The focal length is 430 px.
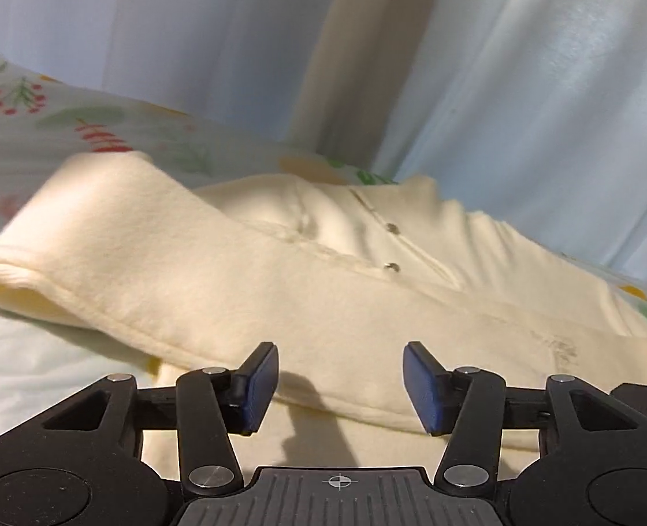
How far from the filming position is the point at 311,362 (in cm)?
19.4

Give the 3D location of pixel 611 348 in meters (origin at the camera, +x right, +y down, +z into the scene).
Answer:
(0.231, 0.072, 0.288)

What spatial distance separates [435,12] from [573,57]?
15.8 cm

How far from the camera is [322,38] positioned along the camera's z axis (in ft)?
1.191

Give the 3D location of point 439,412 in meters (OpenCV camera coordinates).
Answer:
(0.030, 0.039, 0.104)

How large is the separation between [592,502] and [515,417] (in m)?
0.039

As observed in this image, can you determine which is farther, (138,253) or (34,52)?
(34,52)

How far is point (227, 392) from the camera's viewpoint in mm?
102

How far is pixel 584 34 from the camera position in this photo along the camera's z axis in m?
0.344

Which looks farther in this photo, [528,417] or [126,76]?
[126,76]

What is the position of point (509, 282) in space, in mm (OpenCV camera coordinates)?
(150, 17, 327)

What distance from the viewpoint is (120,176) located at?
21.5 centimetres

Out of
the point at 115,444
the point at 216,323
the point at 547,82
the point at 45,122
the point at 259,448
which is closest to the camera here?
the point at 115,444

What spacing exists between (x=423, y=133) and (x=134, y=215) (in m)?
0.323

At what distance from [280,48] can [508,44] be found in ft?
0.746

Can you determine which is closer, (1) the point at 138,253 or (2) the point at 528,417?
(2) the point at 528,417

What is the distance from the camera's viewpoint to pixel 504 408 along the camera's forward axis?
0.083 m

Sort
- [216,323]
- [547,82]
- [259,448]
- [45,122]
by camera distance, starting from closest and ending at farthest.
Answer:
[259,448] < [216,323] < [45,122] < [547,82]

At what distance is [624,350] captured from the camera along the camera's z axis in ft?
0.966

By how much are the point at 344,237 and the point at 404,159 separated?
0.640 feet

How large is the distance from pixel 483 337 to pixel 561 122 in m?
0.314

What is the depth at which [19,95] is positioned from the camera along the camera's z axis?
0.322 meters

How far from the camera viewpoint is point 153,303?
180 millimetres
